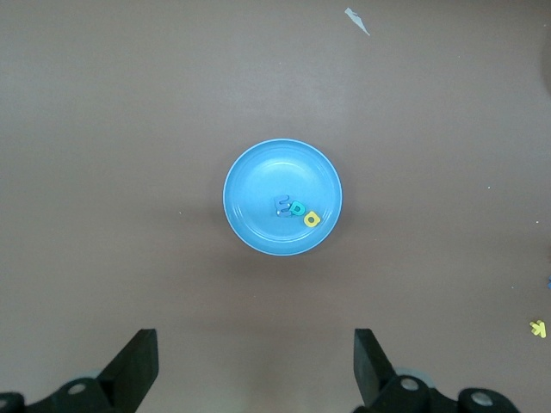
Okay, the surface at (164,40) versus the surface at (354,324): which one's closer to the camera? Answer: The surface at (164,40)
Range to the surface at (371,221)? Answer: 58.6cm
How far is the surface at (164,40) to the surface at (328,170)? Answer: 33.7cm
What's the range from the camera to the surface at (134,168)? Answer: 56.8cm
